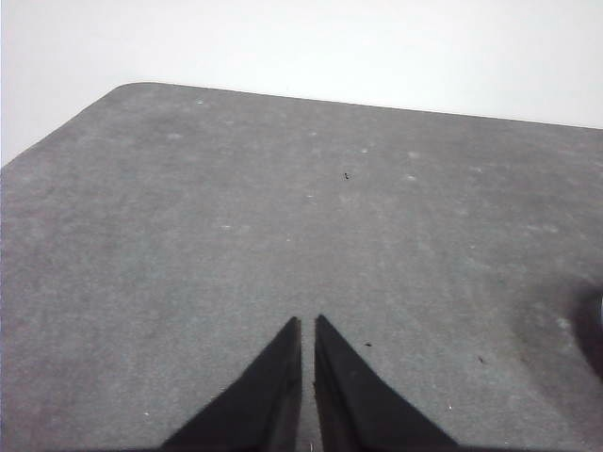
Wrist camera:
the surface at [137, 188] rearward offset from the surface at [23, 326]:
152 mm
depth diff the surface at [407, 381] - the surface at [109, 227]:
-102 mm
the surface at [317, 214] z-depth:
409 mm
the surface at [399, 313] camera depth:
304 mm
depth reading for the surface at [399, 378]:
257 mm
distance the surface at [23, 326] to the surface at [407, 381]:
235 mm
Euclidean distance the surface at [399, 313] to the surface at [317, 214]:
140 mm
